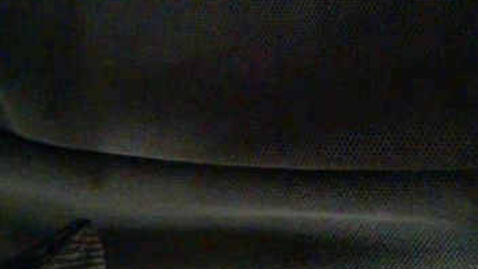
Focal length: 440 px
Depth-wise, along the approach, the garment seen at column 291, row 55 lies in front of the fingers by 2.0 cm.
Viewed through the wrist-mounted camera, the garment is displaced vertically from the gripper's boresight by 3.6 cm up.
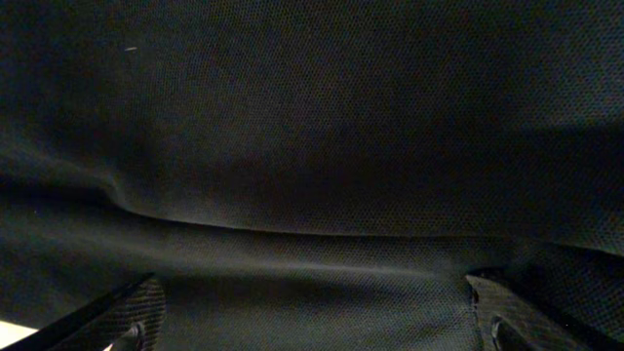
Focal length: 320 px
Depth-wise, along the approach, the black cloth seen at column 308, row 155 lies in front of the fingers by 2.0 cm.
Viewed through the wrist-mounted camera, the black cloth is displaced vertically from the gripper's boresight by 3.6 cm up.
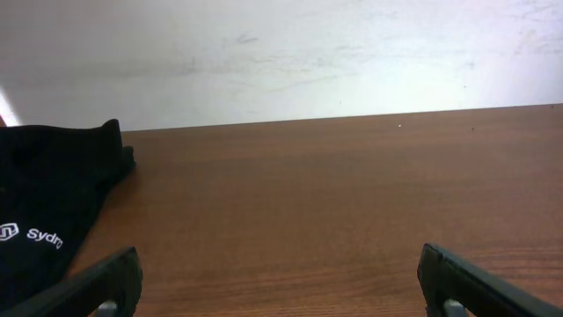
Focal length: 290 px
Depth-wise, along the approach, the dark cloth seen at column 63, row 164 lies in front of the fingers by 27.2 cm.
